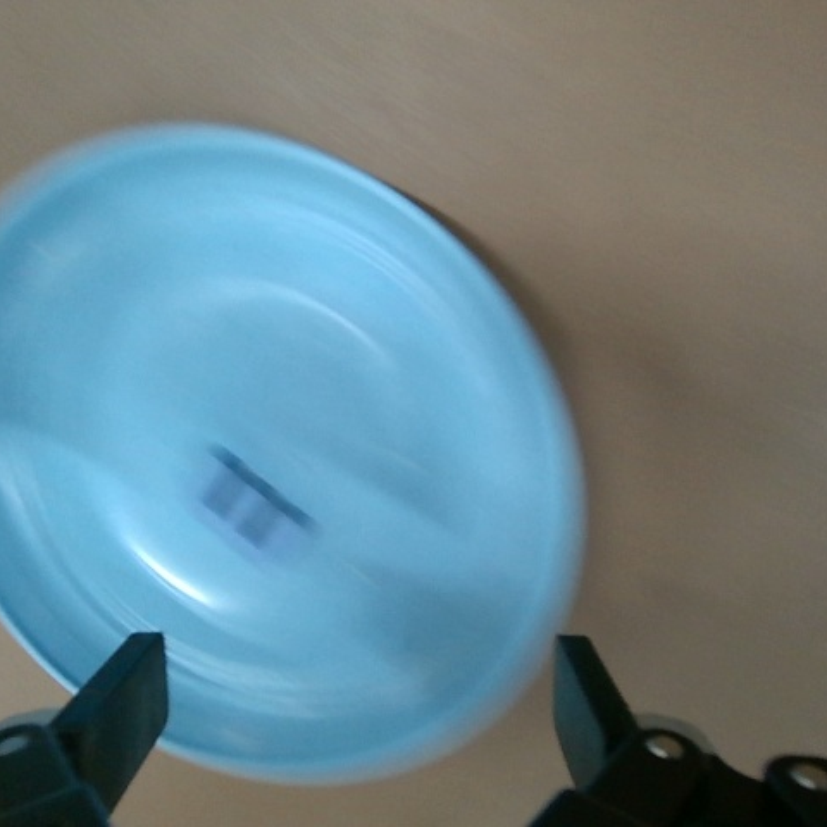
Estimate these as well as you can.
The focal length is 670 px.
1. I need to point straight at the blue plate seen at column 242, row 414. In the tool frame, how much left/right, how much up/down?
1.5 in to the left / 2.4 in up
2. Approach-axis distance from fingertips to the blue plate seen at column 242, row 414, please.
approx. 1.8 in
